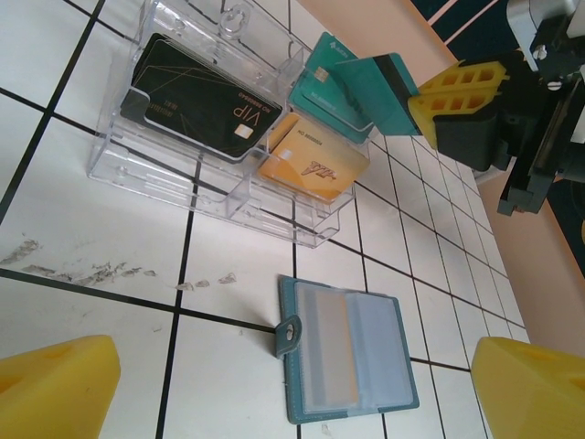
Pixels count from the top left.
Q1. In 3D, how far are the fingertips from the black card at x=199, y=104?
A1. 17.8cm.

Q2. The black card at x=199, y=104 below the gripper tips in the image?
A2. No.

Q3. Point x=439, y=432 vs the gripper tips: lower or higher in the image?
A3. Lower.

